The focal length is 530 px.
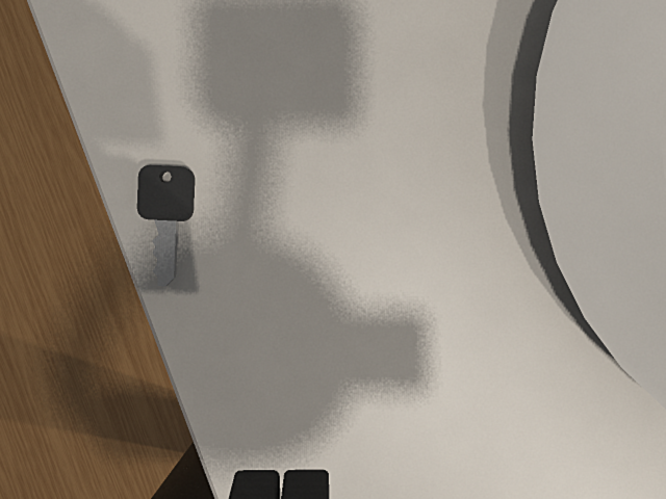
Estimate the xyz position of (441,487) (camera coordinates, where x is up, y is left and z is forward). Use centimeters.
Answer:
(-8.2, -3.8, 18.2)

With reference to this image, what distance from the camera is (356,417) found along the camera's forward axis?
182 millimetres

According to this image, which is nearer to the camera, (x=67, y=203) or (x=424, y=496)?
(x=424, y=496)

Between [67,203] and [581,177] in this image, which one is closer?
[581,177]

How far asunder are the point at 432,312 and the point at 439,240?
2.5 centimetres

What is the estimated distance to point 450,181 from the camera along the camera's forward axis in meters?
0.177

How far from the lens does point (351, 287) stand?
18.0 centimetres

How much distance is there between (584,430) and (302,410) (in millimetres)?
96

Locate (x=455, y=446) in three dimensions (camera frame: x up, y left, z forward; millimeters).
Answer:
(-68, -42, 181)

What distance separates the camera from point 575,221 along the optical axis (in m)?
0.160

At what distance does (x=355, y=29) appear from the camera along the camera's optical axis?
177 mm

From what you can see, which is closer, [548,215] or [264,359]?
[548,215]

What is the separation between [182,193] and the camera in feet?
0.582

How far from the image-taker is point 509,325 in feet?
0.586

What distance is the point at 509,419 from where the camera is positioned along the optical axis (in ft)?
0.590

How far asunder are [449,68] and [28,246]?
92.6 cm

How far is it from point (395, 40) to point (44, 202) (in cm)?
89.3

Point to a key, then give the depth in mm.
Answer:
(165, 211), 178 mm
